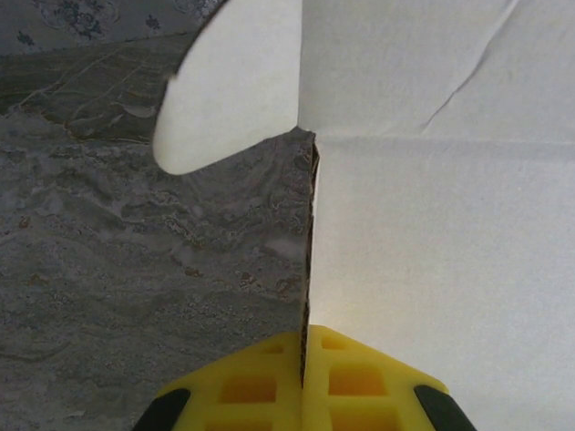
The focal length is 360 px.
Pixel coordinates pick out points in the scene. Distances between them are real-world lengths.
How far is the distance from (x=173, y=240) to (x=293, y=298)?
0.292ft

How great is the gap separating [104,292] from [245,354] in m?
0.178

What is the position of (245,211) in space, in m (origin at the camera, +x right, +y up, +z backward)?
(-0.029, 0.002, -0.248)

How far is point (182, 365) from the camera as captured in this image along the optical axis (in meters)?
0.198

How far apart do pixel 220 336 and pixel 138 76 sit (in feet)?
0.815

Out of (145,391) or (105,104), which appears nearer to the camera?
(145,391)

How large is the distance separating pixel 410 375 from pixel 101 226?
0.768 ft

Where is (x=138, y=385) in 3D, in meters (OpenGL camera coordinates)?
(-0.080, -0.092, -0.193)

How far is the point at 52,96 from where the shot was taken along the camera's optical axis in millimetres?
313

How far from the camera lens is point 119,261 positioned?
0.231 meters

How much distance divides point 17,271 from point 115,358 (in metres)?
0.092

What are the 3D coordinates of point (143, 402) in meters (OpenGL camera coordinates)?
(-0.076, -0.099, -0.189)

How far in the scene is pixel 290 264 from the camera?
0.228 metres

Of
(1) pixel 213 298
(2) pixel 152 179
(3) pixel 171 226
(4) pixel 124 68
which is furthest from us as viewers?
(4) pixel 124 68

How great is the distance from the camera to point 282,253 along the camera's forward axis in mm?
232

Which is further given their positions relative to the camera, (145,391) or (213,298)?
(213,298)

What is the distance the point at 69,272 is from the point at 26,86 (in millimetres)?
201

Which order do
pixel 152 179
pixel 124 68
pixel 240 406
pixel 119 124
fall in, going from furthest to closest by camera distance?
pixel 124 68 → pixel 119 124 → pixel 152 179 → pixel 240 406

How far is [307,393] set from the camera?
6.1 centimetres

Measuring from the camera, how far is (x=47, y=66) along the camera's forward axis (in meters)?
0.333

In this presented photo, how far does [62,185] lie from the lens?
26.3cm

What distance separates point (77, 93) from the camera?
0.314 meters

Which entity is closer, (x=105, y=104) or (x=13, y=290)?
(x=13, y=290)
